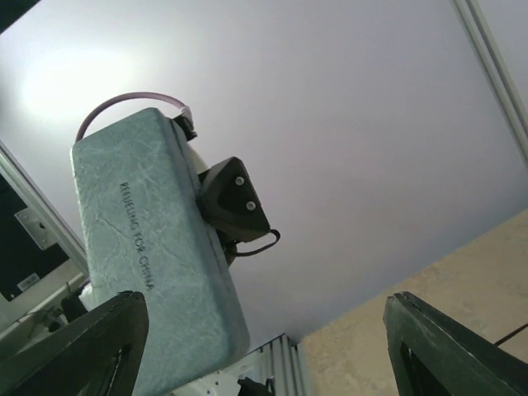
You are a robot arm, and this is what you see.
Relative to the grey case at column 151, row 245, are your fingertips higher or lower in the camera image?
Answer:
In the camera image, the fingertips appear lower than the grey case at column 151, row 245.
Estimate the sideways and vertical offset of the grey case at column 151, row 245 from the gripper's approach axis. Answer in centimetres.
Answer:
The sideways and vertical offset from the gripper's axis to the grey case at column 151, row 245 is 6.0 centimetres left and 2.5 centimetres down.
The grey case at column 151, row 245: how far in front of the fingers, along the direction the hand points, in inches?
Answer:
The axial distance from the jaws to the grey case at column 151, row 245 is 2.7 inches.
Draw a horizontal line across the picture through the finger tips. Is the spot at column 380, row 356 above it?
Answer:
No.
